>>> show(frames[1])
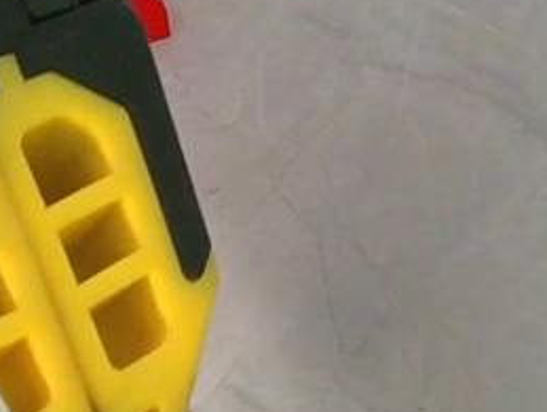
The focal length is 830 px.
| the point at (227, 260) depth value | 37.4cm |
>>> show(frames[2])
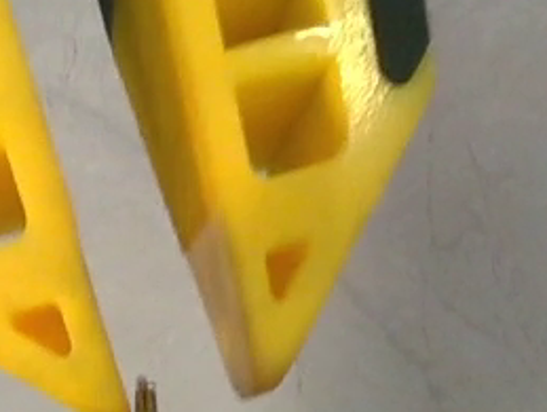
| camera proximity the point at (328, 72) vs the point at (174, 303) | the point at (328, 72) |
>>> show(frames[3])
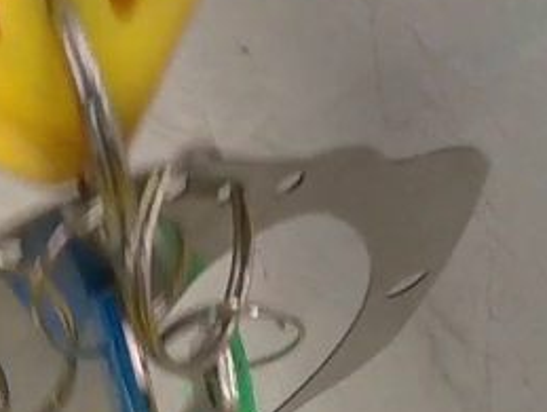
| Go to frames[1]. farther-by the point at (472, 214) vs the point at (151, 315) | 27.5cm |
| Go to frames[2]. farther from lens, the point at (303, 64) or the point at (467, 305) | the point at (467, 305) |
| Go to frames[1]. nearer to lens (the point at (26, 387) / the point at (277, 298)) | the point at (26, 387) |
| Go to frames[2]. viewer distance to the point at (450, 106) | 38.1cm |
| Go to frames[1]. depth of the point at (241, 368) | 34.0cm |
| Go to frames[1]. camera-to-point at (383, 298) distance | 36.0cm |
